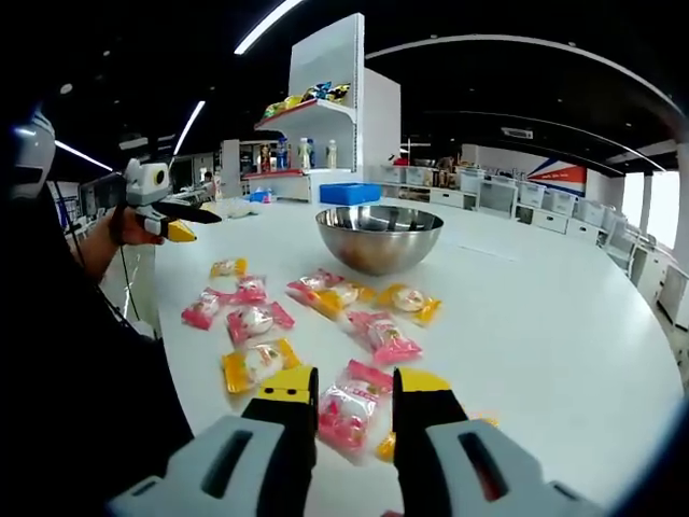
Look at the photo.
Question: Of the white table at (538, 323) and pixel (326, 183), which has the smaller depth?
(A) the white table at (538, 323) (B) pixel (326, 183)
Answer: A

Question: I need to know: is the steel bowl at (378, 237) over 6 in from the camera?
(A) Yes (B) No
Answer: A

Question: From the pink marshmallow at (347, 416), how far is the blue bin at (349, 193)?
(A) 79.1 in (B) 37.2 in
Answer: B

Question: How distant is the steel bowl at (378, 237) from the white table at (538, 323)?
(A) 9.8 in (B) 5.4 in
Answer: A

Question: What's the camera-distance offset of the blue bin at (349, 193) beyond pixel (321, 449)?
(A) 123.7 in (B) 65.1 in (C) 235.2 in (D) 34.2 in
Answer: D

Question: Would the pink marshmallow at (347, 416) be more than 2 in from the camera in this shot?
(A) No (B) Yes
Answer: B

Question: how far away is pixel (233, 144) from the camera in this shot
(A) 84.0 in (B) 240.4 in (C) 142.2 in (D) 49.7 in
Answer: B

